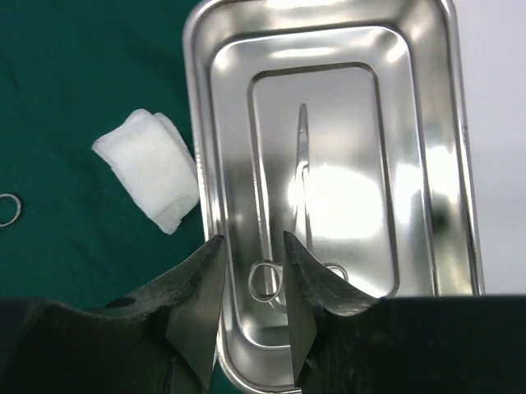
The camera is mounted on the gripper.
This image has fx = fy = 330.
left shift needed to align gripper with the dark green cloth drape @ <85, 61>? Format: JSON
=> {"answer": true}
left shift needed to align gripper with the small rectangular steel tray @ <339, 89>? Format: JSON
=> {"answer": false}
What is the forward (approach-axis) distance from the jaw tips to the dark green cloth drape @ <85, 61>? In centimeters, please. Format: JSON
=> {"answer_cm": 15.1}
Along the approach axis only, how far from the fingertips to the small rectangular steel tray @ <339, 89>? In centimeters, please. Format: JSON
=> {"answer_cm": 12.5}
